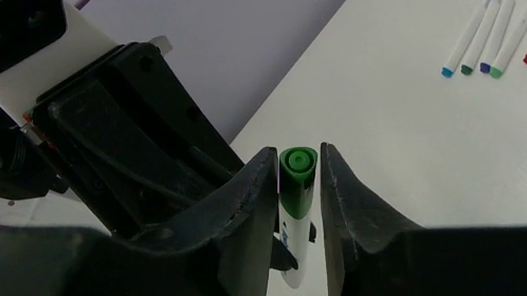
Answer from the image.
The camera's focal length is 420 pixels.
### As seen in the photo, which lies farther from the camera: the white pen at pixel (509, 48) or the green cap at pixel (297, 162)? Reply in plain English.
The white pen.

### Could you work out the distance between the green cap at pixel (297, 162) and the white pen at pixel (509, 48)? Reply in plain English.
Best guess: 15 in.

